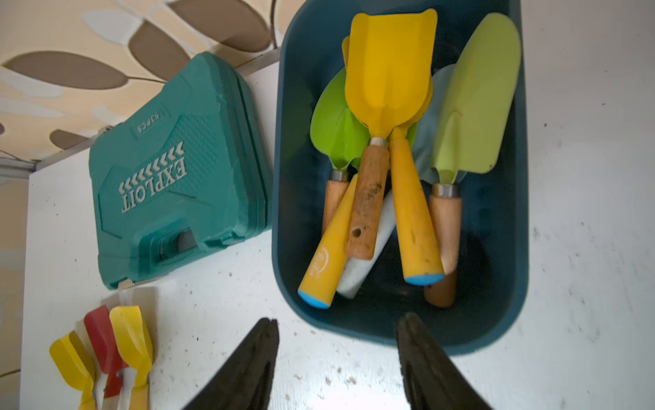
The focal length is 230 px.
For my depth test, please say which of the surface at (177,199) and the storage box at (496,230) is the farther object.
surface at (177,199)
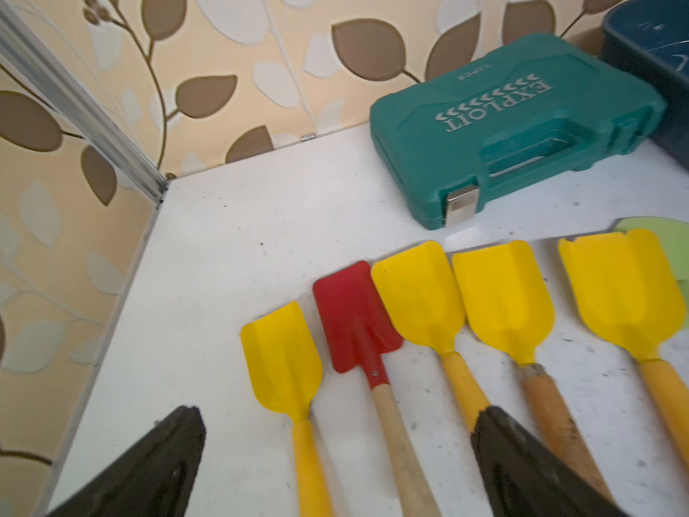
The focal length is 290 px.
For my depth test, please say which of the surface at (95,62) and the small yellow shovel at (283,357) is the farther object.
surface at (95,62)
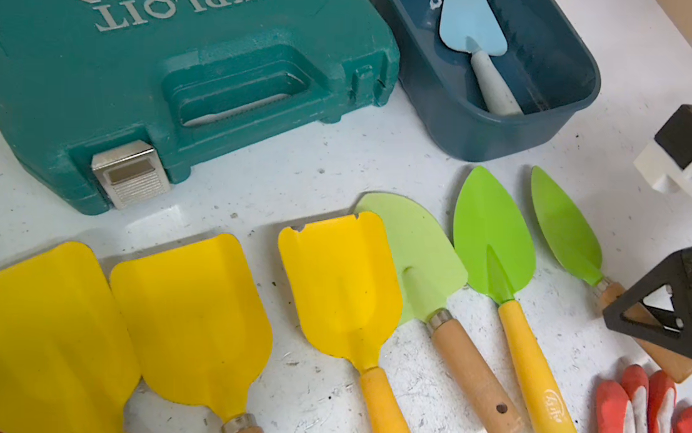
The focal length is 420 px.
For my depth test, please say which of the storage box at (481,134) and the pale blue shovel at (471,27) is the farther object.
pale blue shovel
